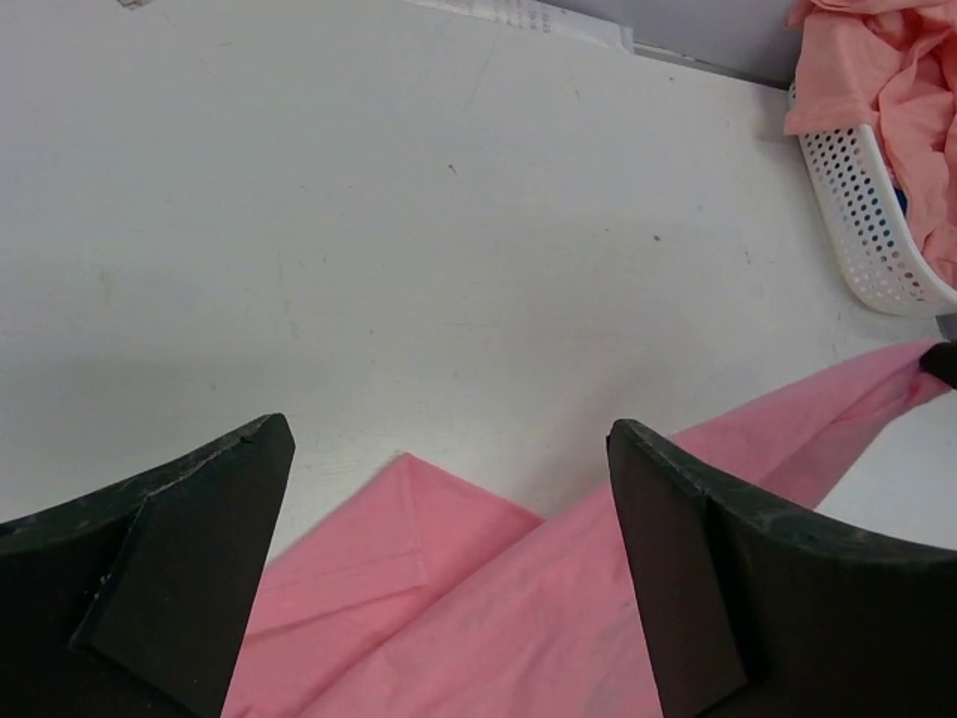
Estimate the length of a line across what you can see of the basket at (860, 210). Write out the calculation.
True span ≈ 21.9 cm
Edge pixels: (820, 133), (916, 316)
Apparent span = √((916 - 820)² + (316 - 133)²) = 207 px
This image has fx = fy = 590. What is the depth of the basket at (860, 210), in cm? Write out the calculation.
Distance from the camera = focal length × true span / apparent span = 590 × 21.9 / 207 = 62.4 cm
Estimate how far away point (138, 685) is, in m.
0.086
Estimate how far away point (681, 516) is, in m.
0.100
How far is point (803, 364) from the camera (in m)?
0.575
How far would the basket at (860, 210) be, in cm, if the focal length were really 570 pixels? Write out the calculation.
Distance from the camera = focal length × true span / apparent span = 570 × 21.9 / 207 = 60.3 cm
